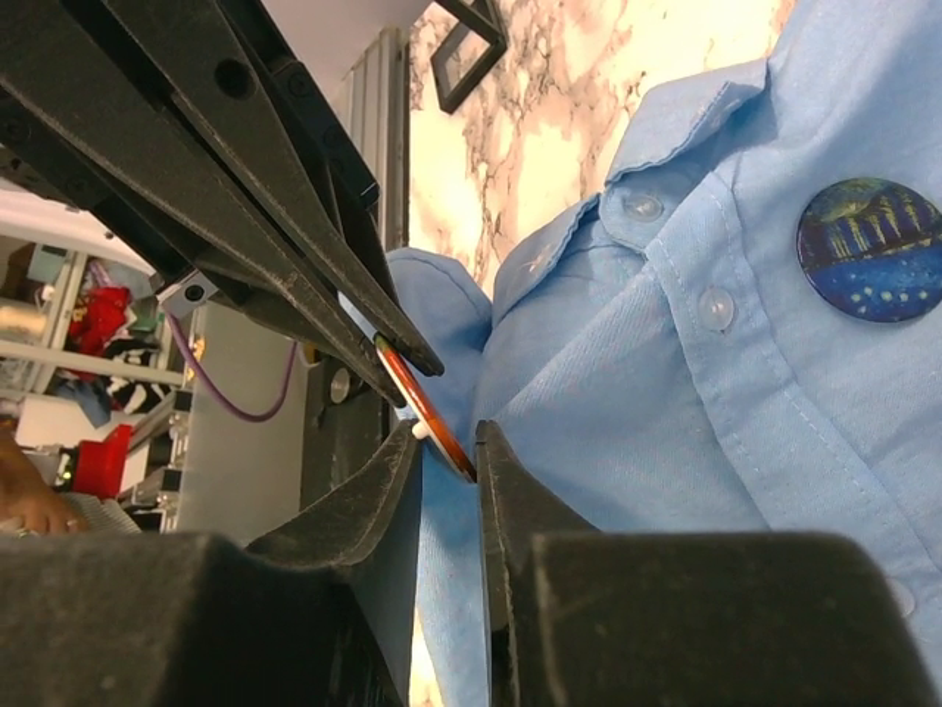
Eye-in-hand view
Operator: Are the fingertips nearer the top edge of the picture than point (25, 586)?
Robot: Yes.
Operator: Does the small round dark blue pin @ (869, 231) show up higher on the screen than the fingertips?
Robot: Yes.
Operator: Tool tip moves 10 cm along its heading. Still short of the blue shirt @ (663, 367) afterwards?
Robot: no
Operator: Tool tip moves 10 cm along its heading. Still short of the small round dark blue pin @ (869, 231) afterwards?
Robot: no
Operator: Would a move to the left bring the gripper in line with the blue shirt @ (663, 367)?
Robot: no
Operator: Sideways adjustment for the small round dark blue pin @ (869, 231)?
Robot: It comes to 13.8 cm to the right.
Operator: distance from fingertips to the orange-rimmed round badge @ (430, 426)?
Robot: Around 1.7 cm, I'd say.
